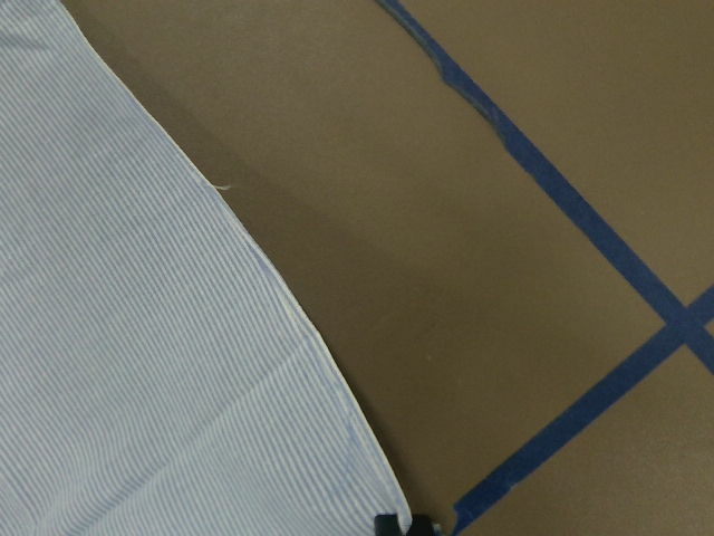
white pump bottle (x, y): not visible
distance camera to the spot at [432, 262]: 0.220 metres
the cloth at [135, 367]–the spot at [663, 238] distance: 0.229 metres
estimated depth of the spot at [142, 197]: 0.232 metres
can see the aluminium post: N
